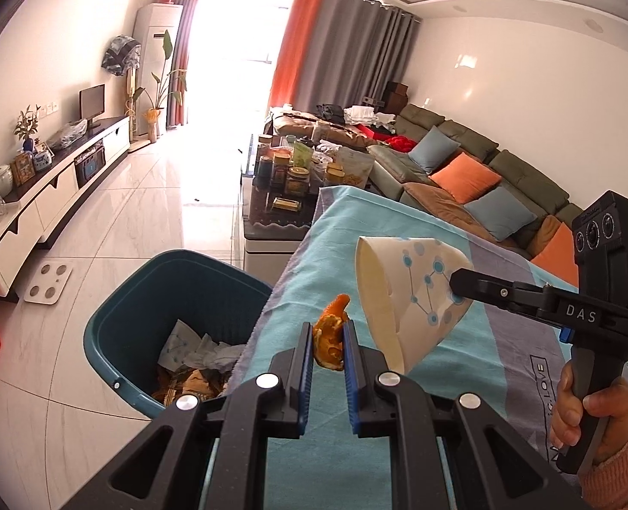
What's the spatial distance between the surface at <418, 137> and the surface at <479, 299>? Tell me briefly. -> Looks like 270.0 cm.
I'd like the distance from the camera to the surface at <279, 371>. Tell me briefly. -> Maybe 8.7 cm.
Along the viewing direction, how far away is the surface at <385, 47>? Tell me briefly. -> Maybe 272.2 cm.
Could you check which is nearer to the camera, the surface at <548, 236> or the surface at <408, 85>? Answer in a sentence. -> I'd say the surface at <548, 236>.
